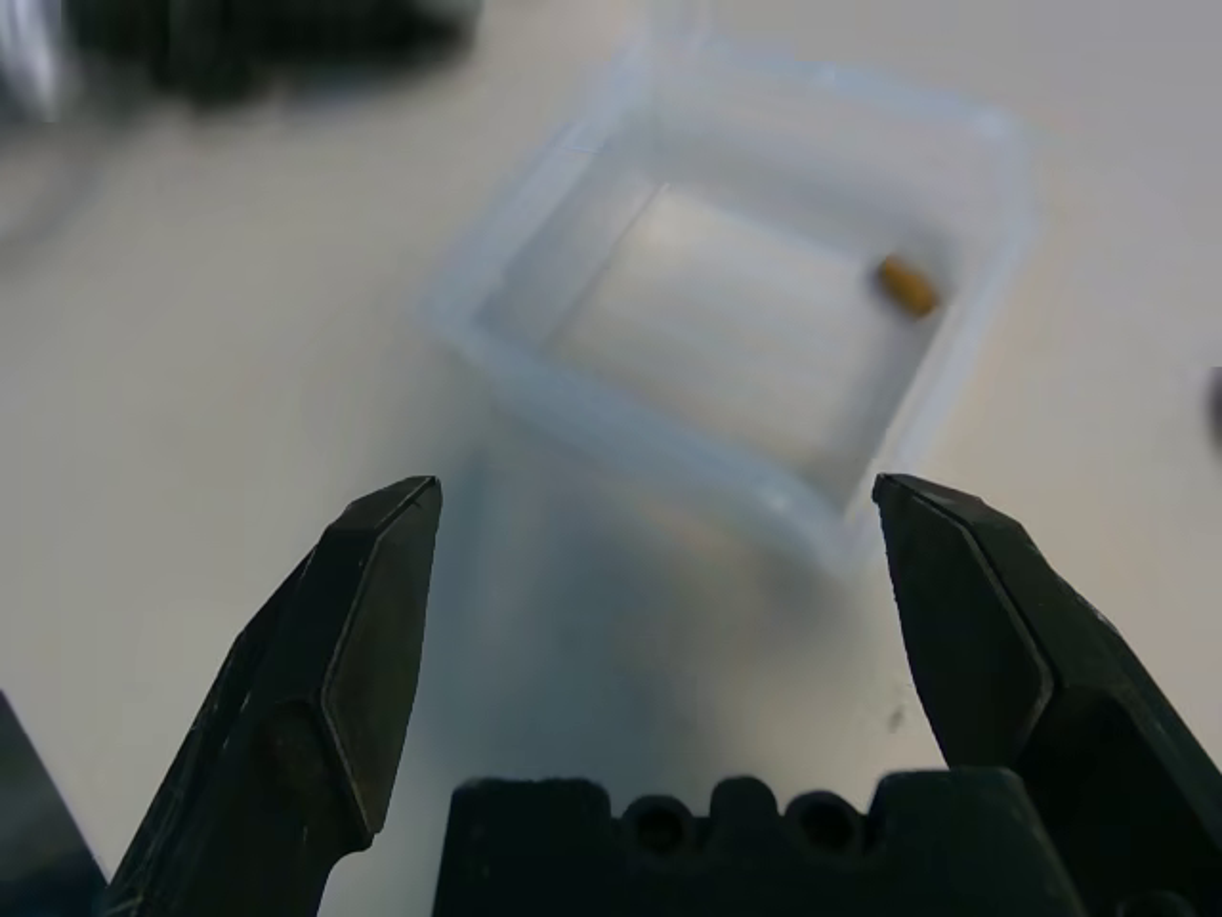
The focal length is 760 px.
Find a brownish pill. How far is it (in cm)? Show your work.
Location: (902, 281)
Endpoints: (879, 264), (934, 308)
Size in the image = √((934 − 879)² + (308 − 264)²) = 70 px
Real size ≈ 1.9 cm
Distance = focal length × real size / size in the image = 760 × 1.9 / 70 = 20.6 cm
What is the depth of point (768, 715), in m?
0.168
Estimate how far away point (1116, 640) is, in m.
0.079
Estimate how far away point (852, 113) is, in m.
0.226
